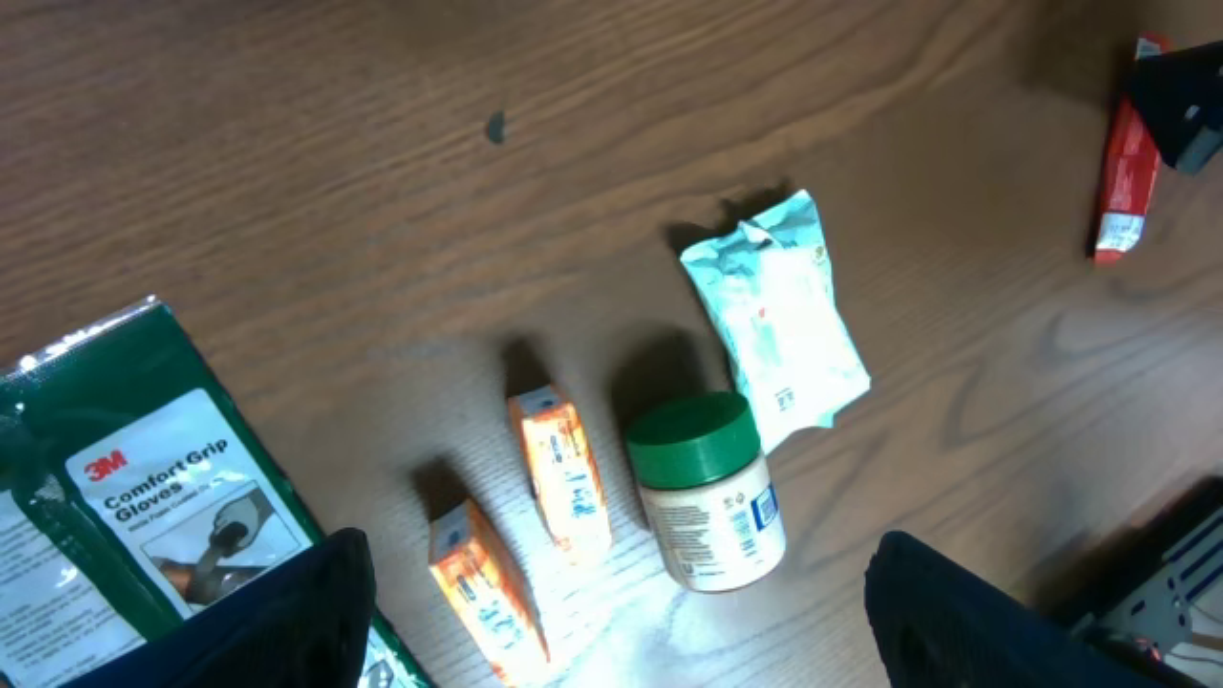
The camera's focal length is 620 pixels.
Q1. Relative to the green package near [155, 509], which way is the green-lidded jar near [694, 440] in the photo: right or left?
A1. Right

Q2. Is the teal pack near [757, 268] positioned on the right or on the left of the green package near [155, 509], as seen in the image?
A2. Right

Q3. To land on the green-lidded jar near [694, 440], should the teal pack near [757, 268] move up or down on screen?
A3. Down

